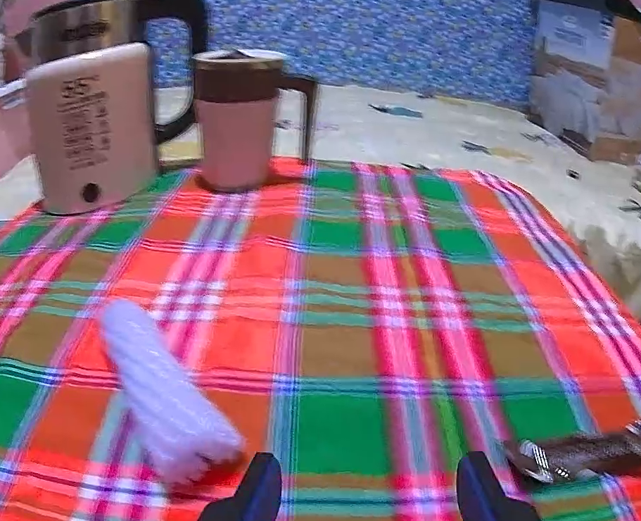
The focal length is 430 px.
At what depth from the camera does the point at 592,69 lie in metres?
1.046

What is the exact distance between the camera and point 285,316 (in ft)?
0.839

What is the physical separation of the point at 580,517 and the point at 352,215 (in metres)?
0.295

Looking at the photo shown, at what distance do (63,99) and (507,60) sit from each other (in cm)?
150.8

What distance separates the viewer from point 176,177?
0.457 meters

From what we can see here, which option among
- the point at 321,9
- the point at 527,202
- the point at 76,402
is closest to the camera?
the point at 76,402

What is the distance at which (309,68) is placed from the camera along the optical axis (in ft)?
4.565

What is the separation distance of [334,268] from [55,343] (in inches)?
7.60

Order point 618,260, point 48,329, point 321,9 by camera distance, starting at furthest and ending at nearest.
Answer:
point 321,9, point 618,260, point 48,329

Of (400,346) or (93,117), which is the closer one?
(400,346)

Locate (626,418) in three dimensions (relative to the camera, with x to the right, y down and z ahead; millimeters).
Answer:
(175, 83, 190)

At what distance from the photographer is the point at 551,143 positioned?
120.7 cm

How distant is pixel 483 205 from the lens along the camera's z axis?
43.1cm

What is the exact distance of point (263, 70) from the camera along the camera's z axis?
37.5cm

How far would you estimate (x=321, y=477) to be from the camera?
0.536 feet

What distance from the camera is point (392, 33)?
133.9 centimetres

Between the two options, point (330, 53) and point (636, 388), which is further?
point (330, 53)

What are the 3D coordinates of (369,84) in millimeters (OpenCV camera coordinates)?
(153, -624, 1433)

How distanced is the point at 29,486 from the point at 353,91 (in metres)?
1.415

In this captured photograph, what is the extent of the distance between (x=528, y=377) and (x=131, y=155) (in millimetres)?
405

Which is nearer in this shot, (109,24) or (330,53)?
(109,24)

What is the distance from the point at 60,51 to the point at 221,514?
1.395 ft

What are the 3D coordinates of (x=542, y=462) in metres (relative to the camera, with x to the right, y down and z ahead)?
(0.101, 0.089, 0.162)
